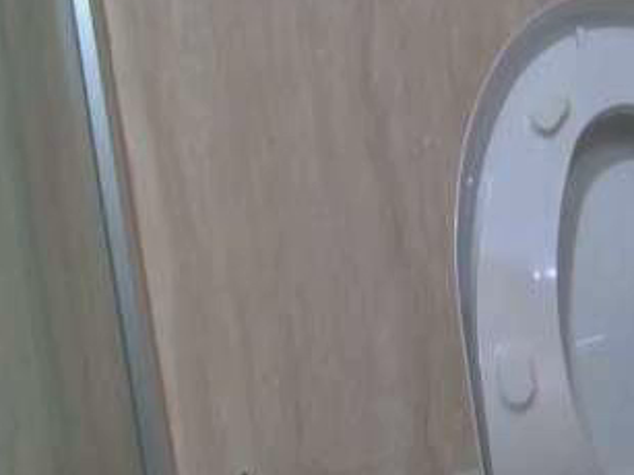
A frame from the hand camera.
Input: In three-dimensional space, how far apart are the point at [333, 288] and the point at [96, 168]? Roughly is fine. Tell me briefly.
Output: About 14 in.
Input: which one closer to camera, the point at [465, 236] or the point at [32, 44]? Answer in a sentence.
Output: That's the point at [465, 236].
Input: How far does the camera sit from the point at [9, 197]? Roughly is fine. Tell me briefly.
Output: Roughly 31 in from the viewpoint.
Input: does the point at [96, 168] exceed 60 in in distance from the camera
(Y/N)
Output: N
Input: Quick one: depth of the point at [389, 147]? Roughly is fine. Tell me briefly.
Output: Somewhere near 38 in.
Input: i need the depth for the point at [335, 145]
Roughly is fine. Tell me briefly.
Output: 38 in.
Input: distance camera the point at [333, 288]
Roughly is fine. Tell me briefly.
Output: Estimated at 38 in.
